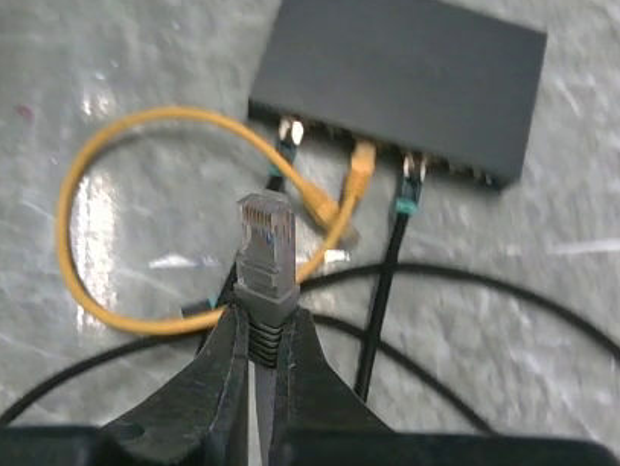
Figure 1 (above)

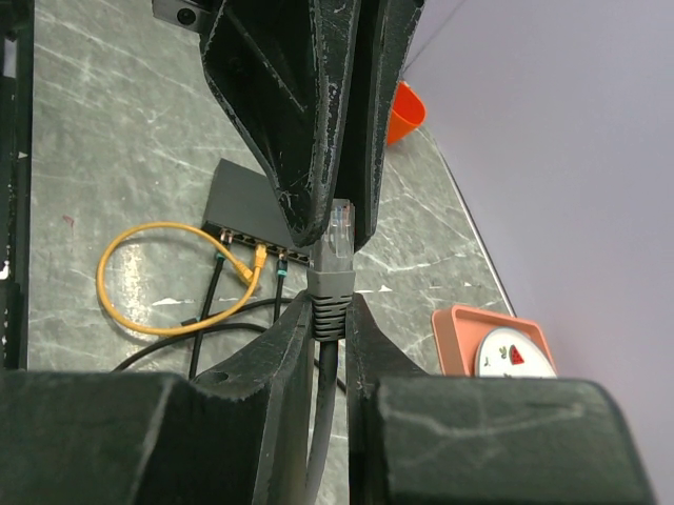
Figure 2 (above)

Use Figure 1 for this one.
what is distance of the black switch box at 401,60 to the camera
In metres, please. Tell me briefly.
Roughly 0.349 metres.
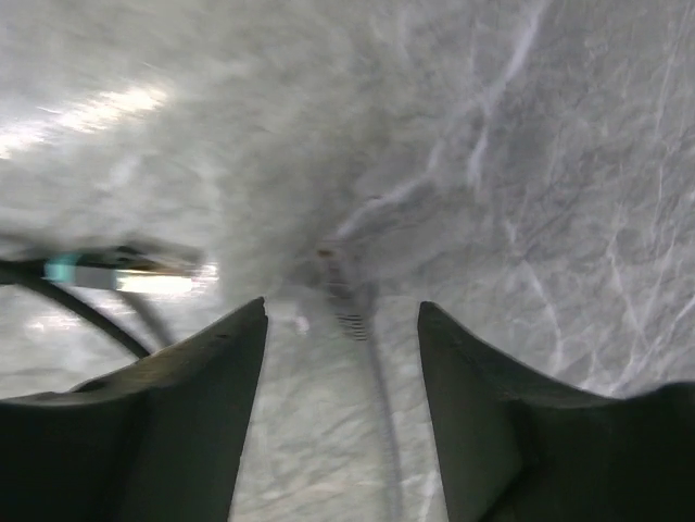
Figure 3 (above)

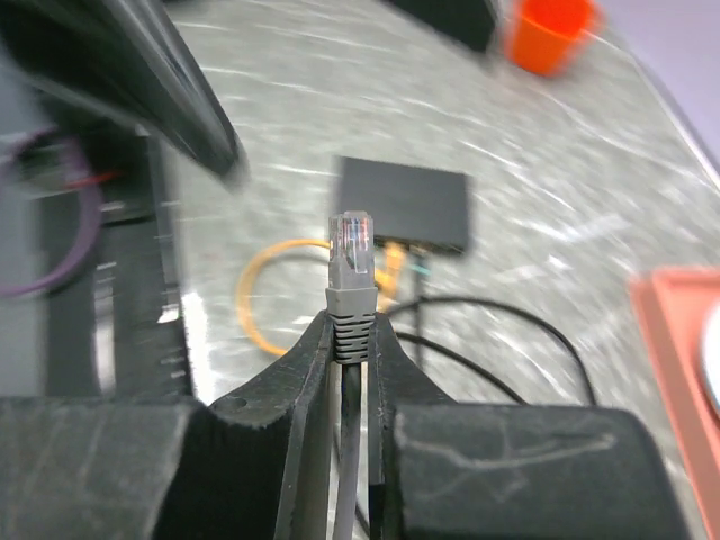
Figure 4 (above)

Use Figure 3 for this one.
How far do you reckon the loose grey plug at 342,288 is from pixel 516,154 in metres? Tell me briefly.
Somewhere around 0.083 metres.
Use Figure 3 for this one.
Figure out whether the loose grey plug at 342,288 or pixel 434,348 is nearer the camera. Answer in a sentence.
I'd say pixel 434,348.
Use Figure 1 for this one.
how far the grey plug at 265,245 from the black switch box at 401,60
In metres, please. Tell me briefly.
About 0.248 metres apart.
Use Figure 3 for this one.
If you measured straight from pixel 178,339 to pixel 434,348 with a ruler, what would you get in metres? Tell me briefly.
About 0.106 metres apart.
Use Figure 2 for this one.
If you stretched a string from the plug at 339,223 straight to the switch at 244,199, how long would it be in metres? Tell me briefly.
Around 0.401 metres, point to point.
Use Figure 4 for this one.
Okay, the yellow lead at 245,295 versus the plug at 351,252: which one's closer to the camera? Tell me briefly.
Should be the plug.
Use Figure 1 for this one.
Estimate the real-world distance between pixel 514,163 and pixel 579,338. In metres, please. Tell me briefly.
Roughly 0.107 metres in a straight line.
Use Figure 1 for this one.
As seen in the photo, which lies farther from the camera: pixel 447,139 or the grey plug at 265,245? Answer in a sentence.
The more distant is pixel 447,139.
